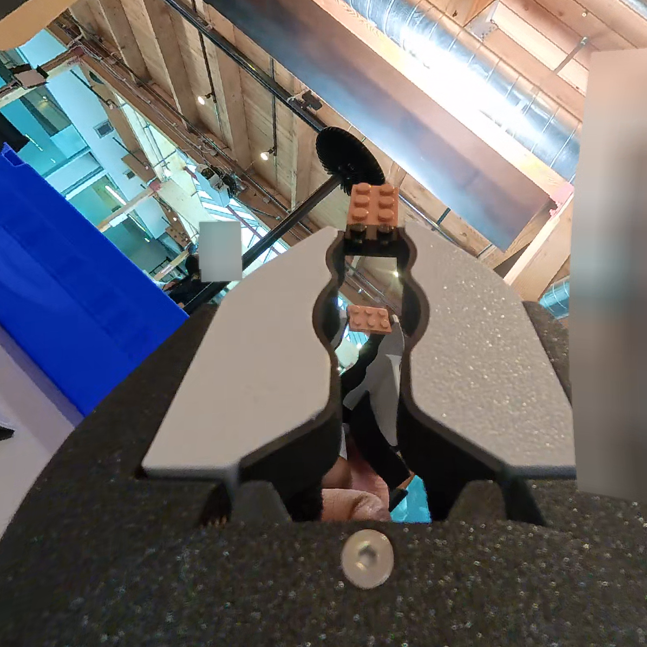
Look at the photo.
From the camera's point of view, is pixel (x=550, y=74) more than 450cm away? Answer yes or no.
No.
From the camera's point of view, is pixel (x=131, y=332) more than 20cm away? Answer yes or no.
Yes.
From the camera's point of view, is pixel (x=316, y=443) more than 3.7cm away? Answer yes or no.
Yes.
From the camera's point of view, is pixel (x=82, y=402) more than 75cm away? Answer yes or no.
No.
